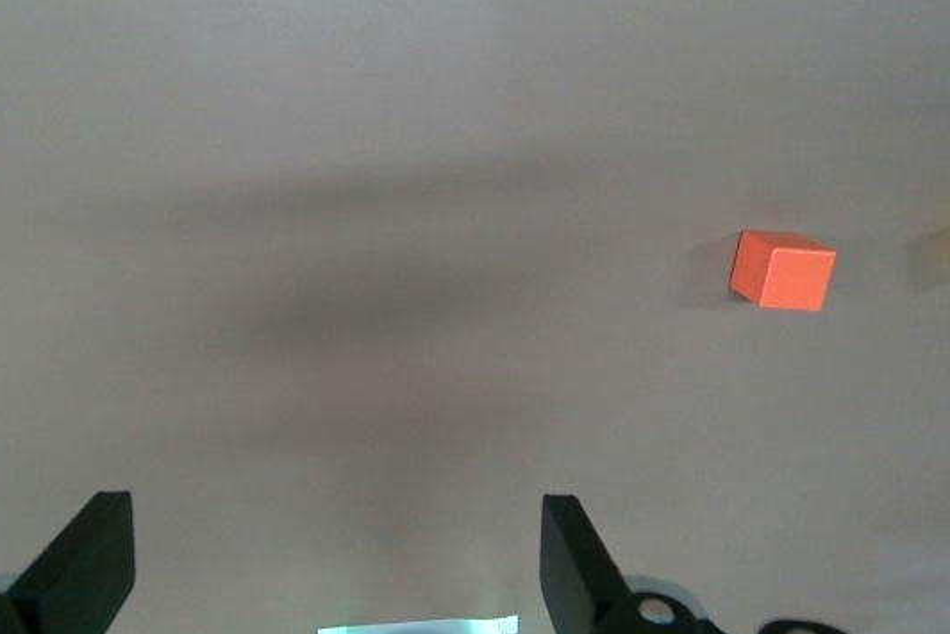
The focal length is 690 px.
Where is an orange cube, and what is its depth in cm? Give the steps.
Pixel: (779, 270)
Edge pixels: (774, 308), (789, 234)
Apparent size = √((789 - 774)² + (308 - 234)²) = 76 px
Physical size ≈ 5.9 cm
Distance from the camera = focal length × physical size / apparent size = 690 × 5.9 / 76 = 53.6 cm
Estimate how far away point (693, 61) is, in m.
0.516
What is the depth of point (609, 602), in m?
0.113
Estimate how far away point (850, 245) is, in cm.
56.3
